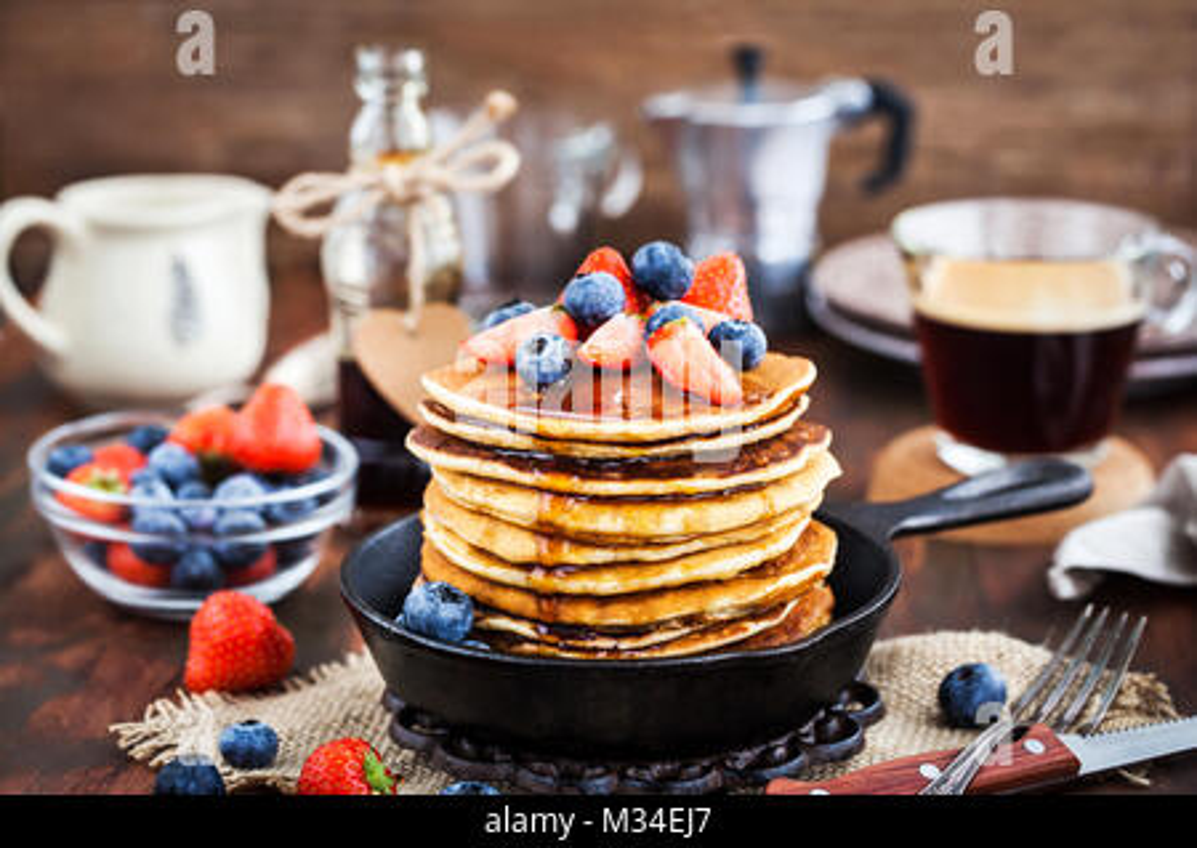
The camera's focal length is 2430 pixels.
- Compare the depth of the burlap napkin at pixel (x=368, y=719) and the glass syrup bottle at pixel (x=381, y=264); which is closer to the camera?
- the burlap napkin
- What's the camera depth reading for the pancake at pixel (x=653, y=602) in inches? No need to be exact.
- 25 inches
- which is nearer, the cast iron skillet or the glass bowl of berries
- the cast iron skillet
- depth of the spot at (x=466, y=503)
[inches] No need to be exact.
- 25 inches
- I want to know how far the cast iron skillet at pixel (x=676, y=684) is from the pancake at pixel (x=653, y=602). [inches] No need to be exact.
- 1 inch
- Identify the one closer to the camera: the spot at (x=235, y=463) or the spot at (x=488, y=357).
- the spot at (x=488, y=357)
